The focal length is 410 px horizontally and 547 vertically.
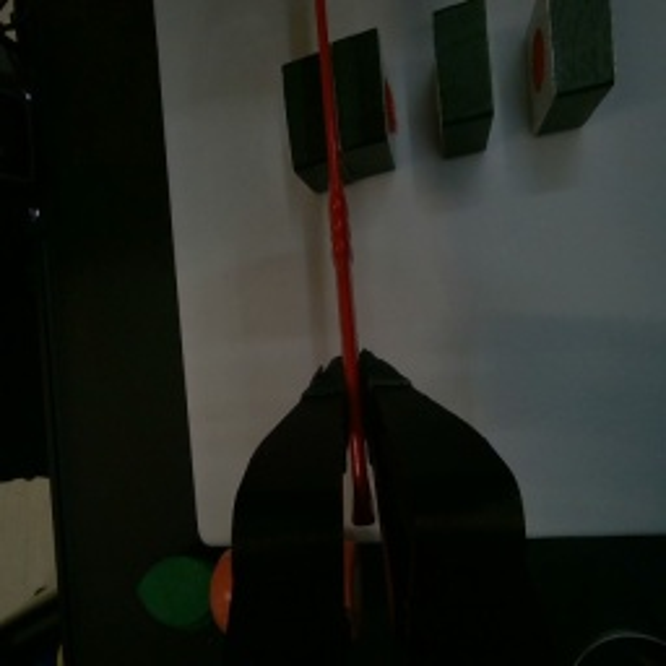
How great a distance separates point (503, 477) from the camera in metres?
0.074

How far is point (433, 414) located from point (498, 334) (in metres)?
0.114

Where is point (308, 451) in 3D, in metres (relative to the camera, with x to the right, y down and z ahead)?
(-0.006, 0.018, 0.085)

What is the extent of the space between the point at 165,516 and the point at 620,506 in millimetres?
239

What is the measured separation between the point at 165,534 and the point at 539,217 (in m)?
0.242

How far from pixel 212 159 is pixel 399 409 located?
0.579 ft

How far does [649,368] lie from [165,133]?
264mm

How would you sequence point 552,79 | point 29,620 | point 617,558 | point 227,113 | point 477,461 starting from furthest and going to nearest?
point 29,620 → point 227,113 → point 617,558 → point 552,79 → point 477,461

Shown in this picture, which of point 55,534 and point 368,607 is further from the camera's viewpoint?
point 55,534

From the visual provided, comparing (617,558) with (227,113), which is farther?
(227,113)

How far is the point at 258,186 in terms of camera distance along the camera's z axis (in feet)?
0.724

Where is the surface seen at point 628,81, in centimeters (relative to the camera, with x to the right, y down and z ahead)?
(12.9, -8.3, 17.8)

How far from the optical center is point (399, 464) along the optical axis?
8.1 cm

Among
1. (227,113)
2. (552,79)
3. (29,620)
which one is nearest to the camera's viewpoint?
(552,79)

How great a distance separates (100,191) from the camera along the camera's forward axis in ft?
0.809

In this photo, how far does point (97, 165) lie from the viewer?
0.809 ft

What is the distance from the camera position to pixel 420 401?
10.1 centimetres

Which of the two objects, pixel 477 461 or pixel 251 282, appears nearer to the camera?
pixel 477 461

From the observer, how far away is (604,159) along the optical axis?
181 mm

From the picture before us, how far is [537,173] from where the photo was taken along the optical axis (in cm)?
18.8

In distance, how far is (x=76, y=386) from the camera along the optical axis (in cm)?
25.5

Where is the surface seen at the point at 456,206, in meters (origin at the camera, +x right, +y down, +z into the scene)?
(0.059, -0.046, 0.197)

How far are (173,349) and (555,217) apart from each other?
20.8 centimetres
